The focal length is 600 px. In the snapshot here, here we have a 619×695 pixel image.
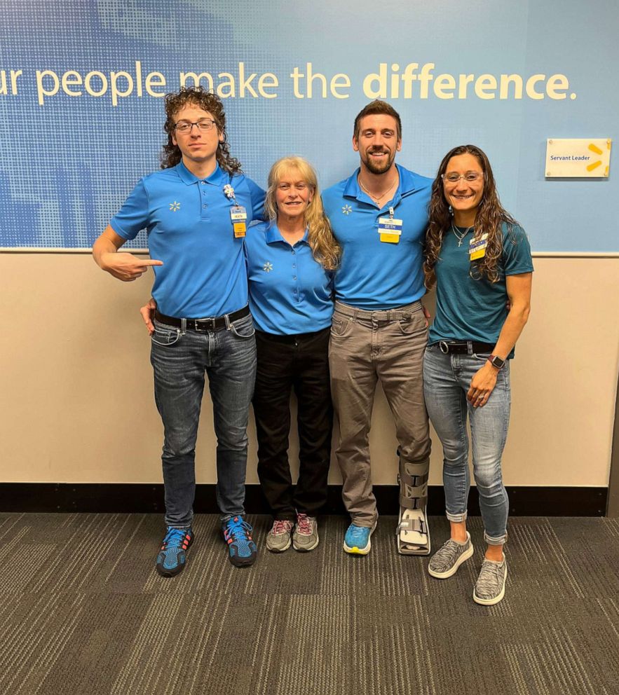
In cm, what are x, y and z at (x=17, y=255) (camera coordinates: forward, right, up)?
(256, -124, 39)

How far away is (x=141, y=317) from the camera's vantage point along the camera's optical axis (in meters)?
2.61

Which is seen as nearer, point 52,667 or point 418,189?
point 52,667

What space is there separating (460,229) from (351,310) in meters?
0.50

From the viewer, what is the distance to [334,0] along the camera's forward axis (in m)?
2.31

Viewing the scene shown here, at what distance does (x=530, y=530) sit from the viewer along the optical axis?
263 cm

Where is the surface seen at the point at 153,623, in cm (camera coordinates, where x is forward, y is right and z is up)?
(205, -53, -94)

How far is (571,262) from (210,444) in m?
1.74

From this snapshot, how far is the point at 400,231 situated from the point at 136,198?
0.97m

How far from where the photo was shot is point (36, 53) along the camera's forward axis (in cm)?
238

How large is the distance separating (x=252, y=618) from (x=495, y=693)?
81 cm

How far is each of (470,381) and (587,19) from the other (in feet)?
4.85

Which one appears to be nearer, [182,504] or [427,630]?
[427,630]

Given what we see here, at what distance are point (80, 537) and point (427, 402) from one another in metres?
1.60

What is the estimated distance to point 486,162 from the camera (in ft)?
6.54

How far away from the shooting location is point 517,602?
2.14m

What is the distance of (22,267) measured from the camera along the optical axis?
2.58 m

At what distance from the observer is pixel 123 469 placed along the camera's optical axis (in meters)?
2.78

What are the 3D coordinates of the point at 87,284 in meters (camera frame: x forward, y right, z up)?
(2.59, -0.95, 0.27)

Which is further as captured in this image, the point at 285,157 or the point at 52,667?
the point at 285,157

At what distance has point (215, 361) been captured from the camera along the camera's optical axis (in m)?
2.29
